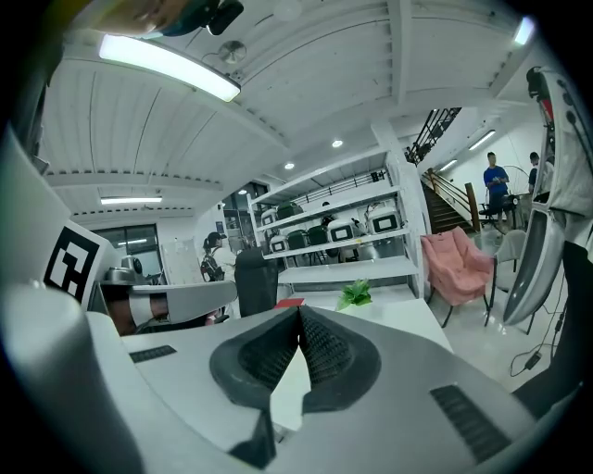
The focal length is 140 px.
Pixel 344,282 and pixel 286,119: distance, in m? Return JSON. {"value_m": 2.70}
How far away from the viewer does pixel 277,225 sit, in m? Return JSON. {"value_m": 1.82}
Tell me the distance from the viewpoint to pixel 299,122. Use m. Return JSON. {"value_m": 1.82}
Tell me how far it is between pixel 299,122 and pixel 259,152. Use m. Return JSON. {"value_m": 0.92}
What's the depth to pixel 259,152, in m? Return JSON. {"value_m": 2.32}
